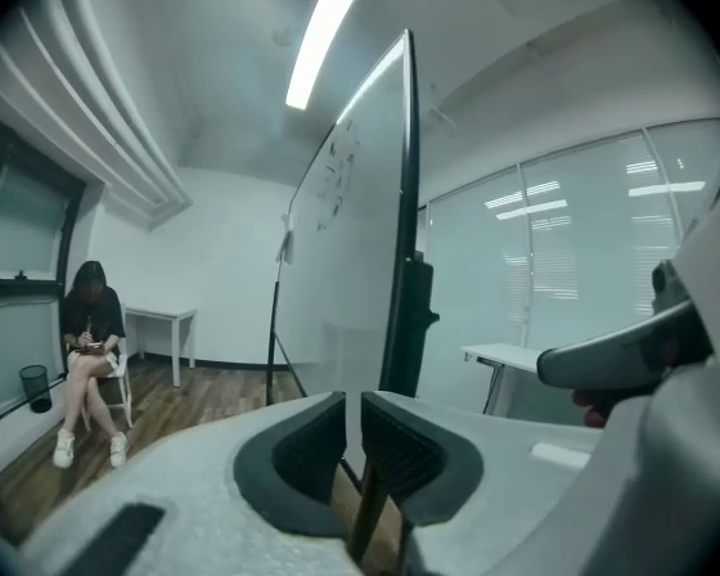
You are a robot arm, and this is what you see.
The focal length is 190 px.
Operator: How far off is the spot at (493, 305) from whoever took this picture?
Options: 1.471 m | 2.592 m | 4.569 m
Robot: 1.471 m
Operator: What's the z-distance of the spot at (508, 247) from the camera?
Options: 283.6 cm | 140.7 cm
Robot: 140.7 cm
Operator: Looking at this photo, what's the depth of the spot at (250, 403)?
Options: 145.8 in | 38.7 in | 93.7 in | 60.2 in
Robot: 60.2 in
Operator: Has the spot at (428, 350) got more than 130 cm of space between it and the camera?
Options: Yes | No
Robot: Yes
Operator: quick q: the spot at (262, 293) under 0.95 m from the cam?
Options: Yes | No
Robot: No
